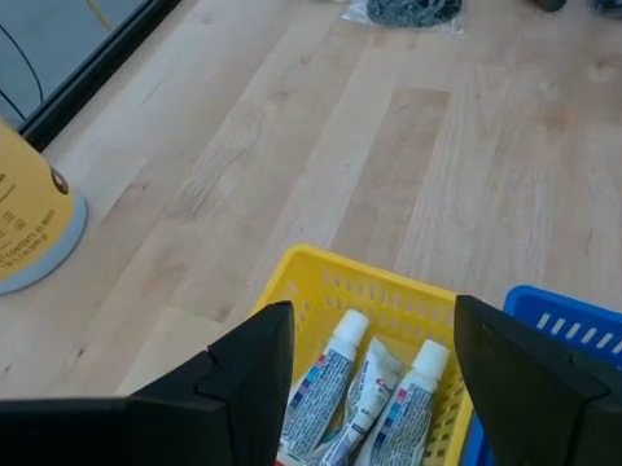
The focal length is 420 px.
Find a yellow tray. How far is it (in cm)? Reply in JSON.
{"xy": [327, 284], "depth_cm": 24.9}
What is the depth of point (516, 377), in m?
0.08
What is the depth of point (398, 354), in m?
0.25
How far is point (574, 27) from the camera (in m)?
0.39
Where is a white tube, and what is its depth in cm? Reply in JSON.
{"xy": [394, 445], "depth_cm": 21.1}
